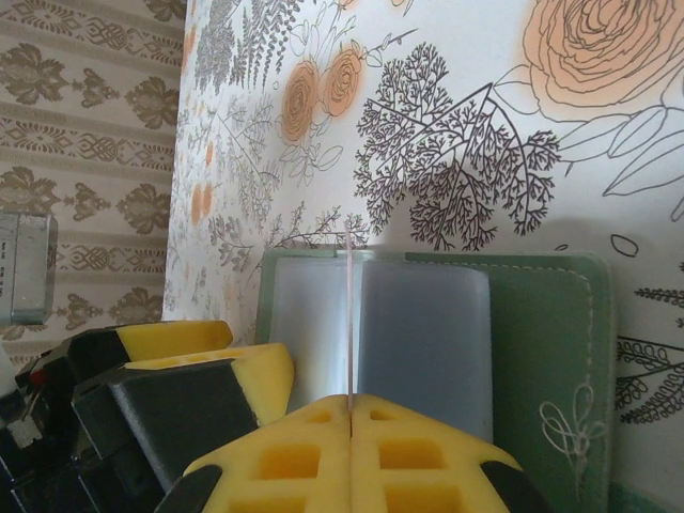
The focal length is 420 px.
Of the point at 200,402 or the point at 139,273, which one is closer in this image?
the point at 200,402

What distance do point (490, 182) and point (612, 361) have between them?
0.049 meters

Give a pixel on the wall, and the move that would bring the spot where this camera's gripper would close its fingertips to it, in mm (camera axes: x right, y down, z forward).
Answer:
(87, 160), offset (-327, -156, 428)

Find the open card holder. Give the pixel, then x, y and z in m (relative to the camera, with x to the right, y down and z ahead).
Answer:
(540, 322), at (0.040, 0.014, 0.086)

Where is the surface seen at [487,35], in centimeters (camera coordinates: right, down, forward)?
(3.7, -5.7, 10.7)

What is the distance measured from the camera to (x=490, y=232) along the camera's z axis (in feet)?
0.338

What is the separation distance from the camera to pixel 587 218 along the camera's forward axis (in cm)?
8.3

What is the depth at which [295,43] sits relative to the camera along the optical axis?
21.2 cm

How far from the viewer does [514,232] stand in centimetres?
9.7

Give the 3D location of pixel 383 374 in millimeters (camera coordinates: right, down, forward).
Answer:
(9, 27, 96)

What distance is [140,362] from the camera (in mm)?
144

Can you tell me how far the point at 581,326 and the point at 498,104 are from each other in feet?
0.187

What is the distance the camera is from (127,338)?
0.227 m

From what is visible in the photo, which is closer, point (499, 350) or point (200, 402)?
point (499, 350)

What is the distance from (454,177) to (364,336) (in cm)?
5.0

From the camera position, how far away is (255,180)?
0.821 feet

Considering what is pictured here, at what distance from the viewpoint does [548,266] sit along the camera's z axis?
0.085 meters

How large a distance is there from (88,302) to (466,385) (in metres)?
0.578

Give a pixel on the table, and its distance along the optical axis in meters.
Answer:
(449, 64), 0.118 meters

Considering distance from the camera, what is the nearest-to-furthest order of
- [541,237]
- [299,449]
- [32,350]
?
[299,449], [541,237], [32,350]
